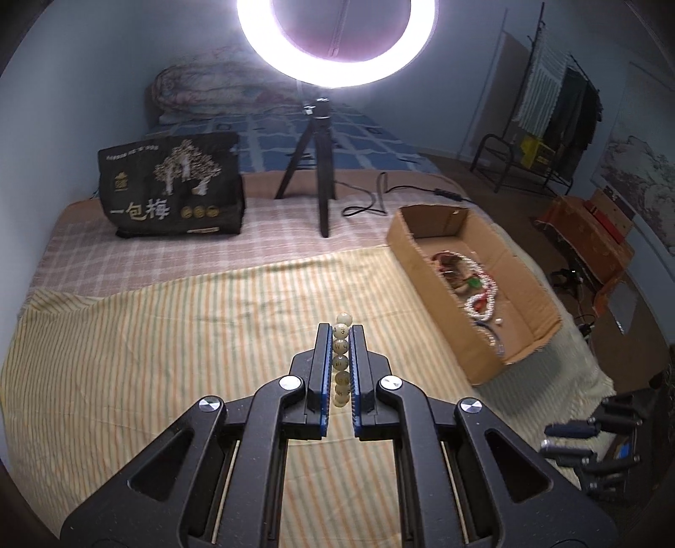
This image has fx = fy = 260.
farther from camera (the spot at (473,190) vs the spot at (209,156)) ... The spot at (473,190)
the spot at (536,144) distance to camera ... 150 centimeters
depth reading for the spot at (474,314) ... 31 centimeters
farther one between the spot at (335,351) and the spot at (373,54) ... The spot at (373,54)
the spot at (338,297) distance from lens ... 31 centimeters
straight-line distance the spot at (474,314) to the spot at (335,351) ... 27 centimeters
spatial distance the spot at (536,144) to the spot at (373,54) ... 214 centimeters
